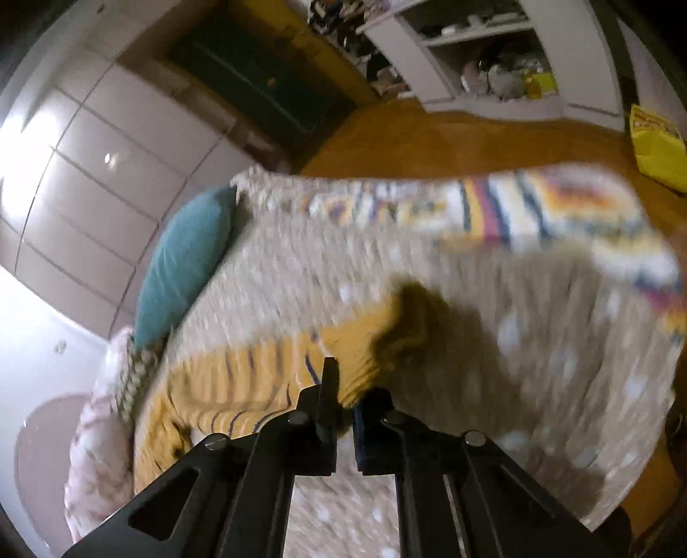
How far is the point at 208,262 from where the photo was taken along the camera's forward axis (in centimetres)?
49.5

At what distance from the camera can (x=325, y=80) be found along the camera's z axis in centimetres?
202.7

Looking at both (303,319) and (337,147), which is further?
(337,147)

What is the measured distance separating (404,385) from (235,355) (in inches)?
8.56

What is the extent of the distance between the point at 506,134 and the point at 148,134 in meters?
2.338

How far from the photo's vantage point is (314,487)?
0.158 metres

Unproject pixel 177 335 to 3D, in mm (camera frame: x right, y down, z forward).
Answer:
(-381, 96, 532)

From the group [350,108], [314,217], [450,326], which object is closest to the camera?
[450,326]

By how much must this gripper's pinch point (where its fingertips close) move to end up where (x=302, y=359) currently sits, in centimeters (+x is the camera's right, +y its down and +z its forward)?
(-3.4, 2.1, 9.5)

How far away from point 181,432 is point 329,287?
0.996ft

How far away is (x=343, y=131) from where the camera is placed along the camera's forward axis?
188.9cm

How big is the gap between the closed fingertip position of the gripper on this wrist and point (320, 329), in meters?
0.099

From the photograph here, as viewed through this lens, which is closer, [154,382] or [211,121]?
[154,382]

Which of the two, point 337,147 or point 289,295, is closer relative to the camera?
point 289,295

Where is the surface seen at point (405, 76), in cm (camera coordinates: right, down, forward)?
(37.1, -122.0, 106.4)

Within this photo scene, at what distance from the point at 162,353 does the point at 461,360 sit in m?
0.740

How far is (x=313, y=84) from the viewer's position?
7.100ft

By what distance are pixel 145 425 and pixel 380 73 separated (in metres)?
2.578

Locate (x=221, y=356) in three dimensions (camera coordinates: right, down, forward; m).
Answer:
(-0.158, 0.084, 0.322)

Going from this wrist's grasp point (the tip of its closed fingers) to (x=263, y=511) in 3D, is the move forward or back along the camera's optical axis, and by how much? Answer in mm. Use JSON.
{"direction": "back", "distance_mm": 88}

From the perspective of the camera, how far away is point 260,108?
2207 millimetres

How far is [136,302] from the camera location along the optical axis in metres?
1.895

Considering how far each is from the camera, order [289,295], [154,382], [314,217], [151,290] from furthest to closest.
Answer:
[154,382] → [151,290] → [314,217] → [289,295]

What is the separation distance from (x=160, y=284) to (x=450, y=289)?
56.5 centimetres

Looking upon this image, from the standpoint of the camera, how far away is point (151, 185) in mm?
1570

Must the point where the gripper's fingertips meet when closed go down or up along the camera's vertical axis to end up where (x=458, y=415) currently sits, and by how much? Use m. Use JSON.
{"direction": "down", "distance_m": 0.030}

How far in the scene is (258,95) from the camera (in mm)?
2106
